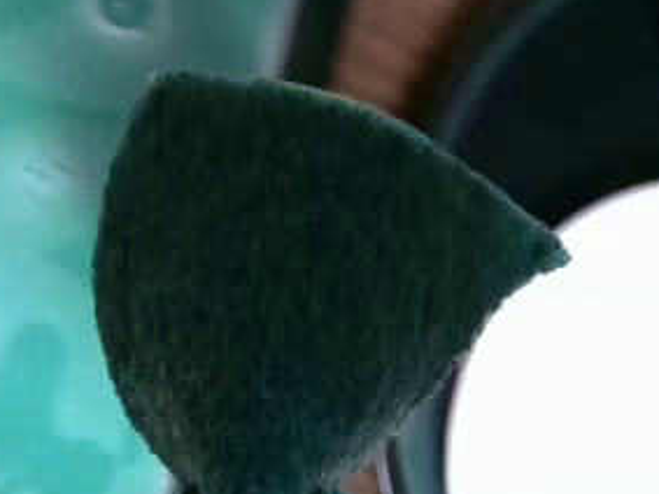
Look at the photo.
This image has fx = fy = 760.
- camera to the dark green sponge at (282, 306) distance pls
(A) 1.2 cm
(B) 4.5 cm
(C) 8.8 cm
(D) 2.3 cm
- C
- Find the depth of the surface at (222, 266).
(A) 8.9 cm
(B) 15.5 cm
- A
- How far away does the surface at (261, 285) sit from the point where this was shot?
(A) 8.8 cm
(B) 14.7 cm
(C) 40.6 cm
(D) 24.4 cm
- A
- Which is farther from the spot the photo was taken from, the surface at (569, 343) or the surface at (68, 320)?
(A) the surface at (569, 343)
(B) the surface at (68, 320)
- A
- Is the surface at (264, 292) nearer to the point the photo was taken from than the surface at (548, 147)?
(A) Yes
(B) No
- A
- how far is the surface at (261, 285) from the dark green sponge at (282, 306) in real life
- 0.3 cm
